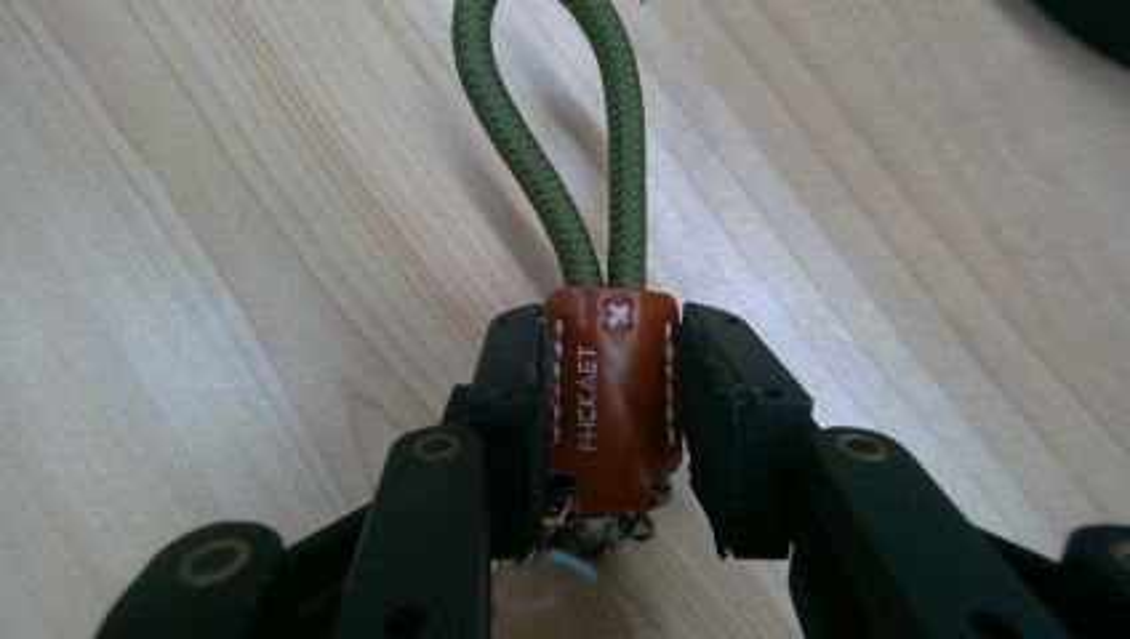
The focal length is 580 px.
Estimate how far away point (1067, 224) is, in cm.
13.2
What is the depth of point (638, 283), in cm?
10.2
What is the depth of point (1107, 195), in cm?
13.2
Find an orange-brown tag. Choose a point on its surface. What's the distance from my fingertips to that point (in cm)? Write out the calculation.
Where the fingertips would meet: at (609, 352), depth ≈ 11.2 cm
Orange-brown tag: at (614, 429), depth ≈ 9.5 cm
Forward = object depth - fingertip depth = 9.5 - 11.2 = -1.7 cm
Right of the fingertips ≈ -0.1 cm
Down from the fingertips ≈ 1.2 cm
Total distance = √(forward² + right² + down²) = √((-1.7)² + (-0.1)² + 1.2²) = 2.1 cm
